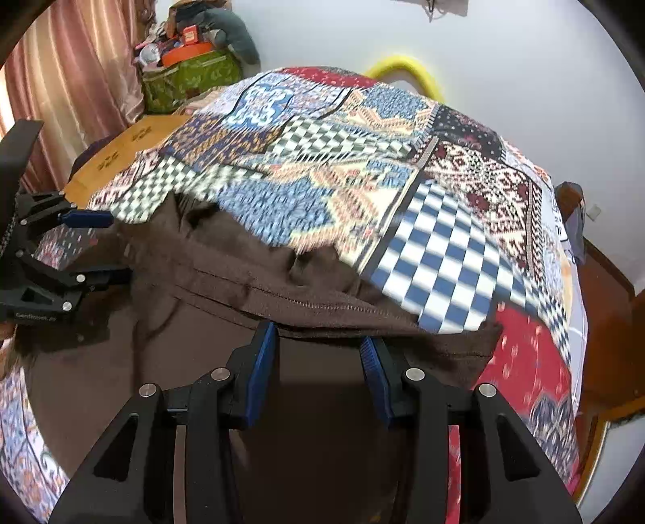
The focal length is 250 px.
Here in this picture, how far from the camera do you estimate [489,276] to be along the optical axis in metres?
0.146

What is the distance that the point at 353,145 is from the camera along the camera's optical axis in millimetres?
281

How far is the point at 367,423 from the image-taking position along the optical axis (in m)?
0.103

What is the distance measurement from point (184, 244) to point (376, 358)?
148 mm

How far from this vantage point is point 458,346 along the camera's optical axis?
115mm

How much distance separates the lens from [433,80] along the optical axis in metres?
0.803

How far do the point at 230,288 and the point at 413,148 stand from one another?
1.056 ft

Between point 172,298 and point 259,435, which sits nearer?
point 259,435

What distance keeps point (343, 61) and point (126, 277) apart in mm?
1334

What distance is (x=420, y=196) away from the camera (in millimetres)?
193

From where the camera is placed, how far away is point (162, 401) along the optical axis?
0.204 feet

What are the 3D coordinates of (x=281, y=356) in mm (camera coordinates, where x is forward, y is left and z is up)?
(124, 17, -47)

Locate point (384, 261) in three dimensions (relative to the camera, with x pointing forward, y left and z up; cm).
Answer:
(16.5, -4.7, 0.4)

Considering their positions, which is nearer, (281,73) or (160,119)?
(281,73)

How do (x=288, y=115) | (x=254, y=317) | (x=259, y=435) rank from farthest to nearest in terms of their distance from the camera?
(x=288, y=115) > (x=254, y=317) > (x=259, y=435)

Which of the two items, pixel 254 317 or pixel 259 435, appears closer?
pixel 259 435

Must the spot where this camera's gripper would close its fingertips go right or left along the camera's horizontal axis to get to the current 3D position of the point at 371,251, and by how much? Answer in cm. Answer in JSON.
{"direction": "right", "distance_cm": 3.8}

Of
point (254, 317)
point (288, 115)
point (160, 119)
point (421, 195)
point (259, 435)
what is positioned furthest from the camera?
point (160, 119)

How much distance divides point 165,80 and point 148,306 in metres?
1.535

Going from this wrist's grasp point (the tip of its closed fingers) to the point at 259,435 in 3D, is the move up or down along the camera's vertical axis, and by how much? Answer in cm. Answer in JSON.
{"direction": "down", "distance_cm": 4.9}

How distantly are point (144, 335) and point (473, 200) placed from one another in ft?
1.219

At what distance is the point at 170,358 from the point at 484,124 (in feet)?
4.423

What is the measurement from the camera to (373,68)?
89.1 centimetres

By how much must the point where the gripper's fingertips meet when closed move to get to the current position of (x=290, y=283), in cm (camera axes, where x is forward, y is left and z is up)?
(1.7, 1.5, 2.7)

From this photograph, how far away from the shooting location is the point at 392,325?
4.48 inches

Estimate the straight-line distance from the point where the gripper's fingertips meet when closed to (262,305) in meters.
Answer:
0.034

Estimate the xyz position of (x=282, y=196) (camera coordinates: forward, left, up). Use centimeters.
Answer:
(23.4, 3.1, 6.9)
